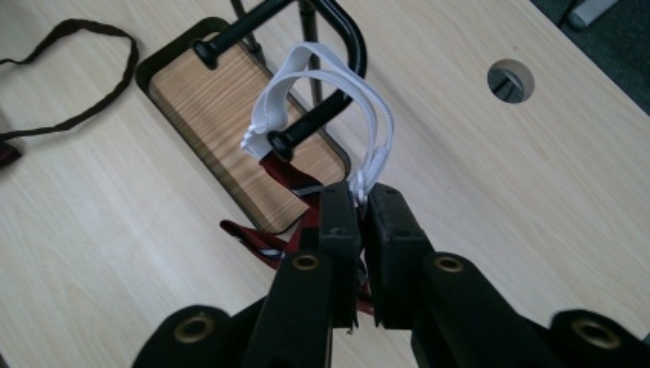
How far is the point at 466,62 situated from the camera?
0.342m

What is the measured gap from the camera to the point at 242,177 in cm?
30.1

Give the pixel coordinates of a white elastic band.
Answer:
(338, 72)

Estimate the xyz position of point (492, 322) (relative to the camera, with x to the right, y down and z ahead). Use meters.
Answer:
(0.027, 0.022, 0.053)

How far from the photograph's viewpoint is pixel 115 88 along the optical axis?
1.031 feet

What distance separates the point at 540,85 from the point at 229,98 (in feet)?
1.028

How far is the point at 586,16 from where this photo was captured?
1.127 meters

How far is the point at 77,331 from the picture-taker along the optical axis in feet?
0.922

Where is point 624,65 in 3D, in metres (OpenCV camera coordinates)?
(1.026, -0.406, 1.133)

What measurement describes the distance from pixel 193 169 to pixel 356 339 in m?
0.213

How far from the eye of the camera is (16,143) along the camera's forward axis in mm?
309

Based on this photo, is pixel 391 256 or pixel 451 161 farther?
pixel 451 161

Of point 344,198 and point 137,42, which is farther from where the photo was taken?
point 137,42

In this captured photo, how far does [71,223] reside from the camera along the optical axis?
298mm

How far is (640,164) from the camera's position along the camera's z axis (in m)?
0.325

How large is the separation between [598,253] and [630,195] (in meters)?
0.068

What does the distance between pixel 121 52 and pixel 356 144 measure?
250mm

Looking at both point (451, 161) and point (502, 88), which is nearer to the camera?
point (451, 161)
